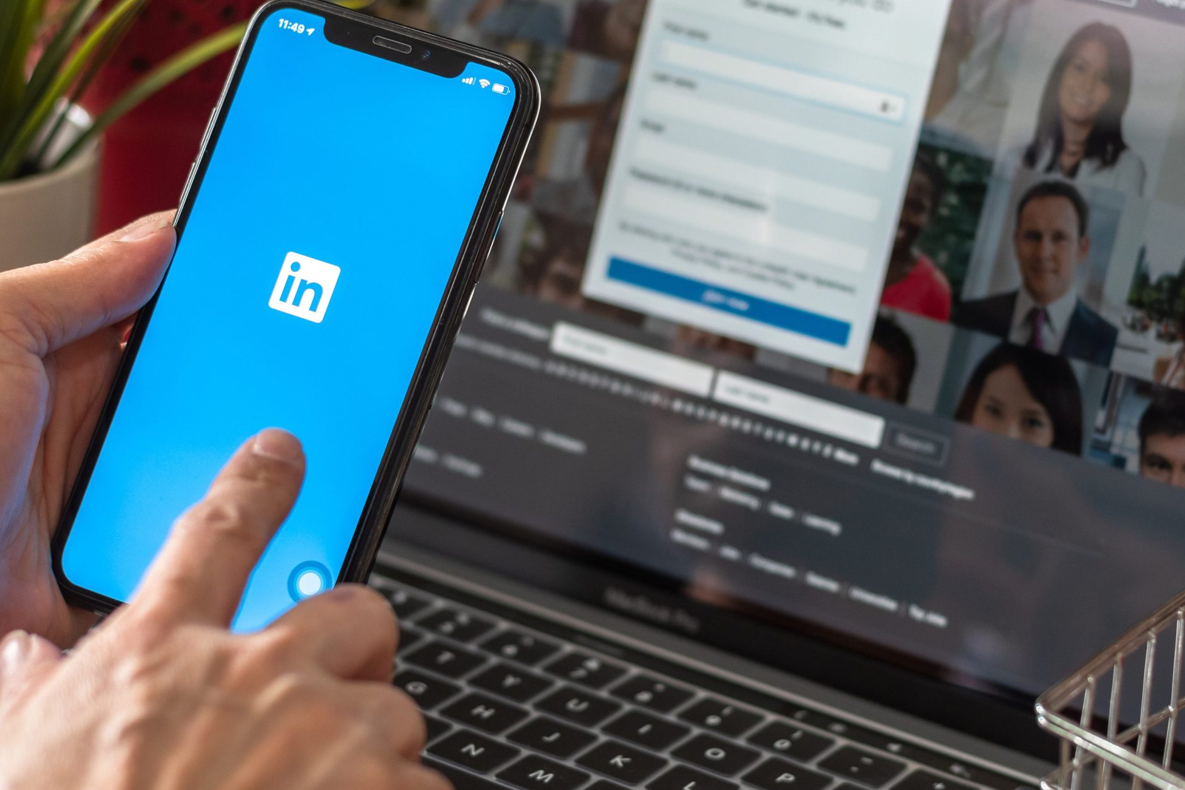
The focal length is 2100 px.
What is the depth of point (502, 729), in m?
0.51
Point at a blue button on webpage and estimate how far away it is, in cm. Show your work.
Location: (730, 300)
Edges: (607, 265), (846, 335)
Size in the image = √((846 - 607)² + (335 - 265)²) = 249 px
Real size ≈ 6.6 cm
Distance from the camera = focal length · real size / size in the image = 2100 · 6.6 / 249 = 55.7 cm
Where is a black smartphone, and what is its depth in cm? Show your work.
Location: (305, 292)
Edges: (111, 606), (430, 36)
Size in the image = √((430 - 111)² + (606 - 36)²) = 653 px
Real size ≈ 15.1 cm
Distance from the camera = focal length · real size / size in the image = 2100 · 15.1 / 653 = 48.6 cm
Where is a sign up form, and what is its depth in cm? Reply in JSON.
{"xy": [765, 147], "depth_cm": 55.5}
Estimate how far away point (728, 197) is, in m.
0.56
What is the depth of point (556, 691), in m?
0.52
